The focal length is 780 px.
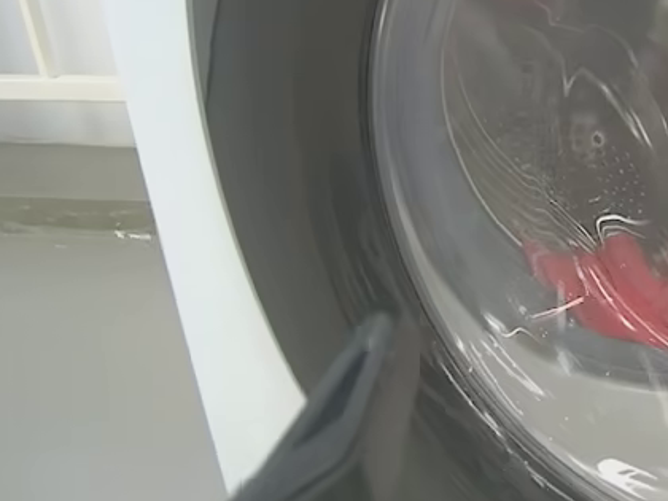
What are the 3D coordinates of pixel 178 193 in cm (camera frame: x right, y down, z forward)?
(-8.0, -3.1, 47.8)

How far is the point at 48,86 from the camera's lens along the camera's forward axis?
1555 millimetres

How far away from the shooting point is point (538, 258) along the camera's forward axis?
0.477 m

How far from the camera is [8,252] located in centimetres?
151.4

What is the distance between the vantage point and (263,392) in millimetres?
524

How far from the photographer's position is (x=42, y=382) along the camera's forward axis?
44.98 inches

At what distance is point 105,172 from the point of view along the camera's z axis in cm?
157.4

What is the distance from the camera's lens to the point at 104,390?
1098 mm

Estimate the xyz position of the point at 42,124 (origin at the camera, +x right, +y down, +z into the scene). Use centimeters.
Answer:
(-51.7, -23.4, 168.3)

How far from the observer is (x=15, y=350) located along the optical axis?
3.996ft

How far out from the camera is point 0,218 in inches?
61.77
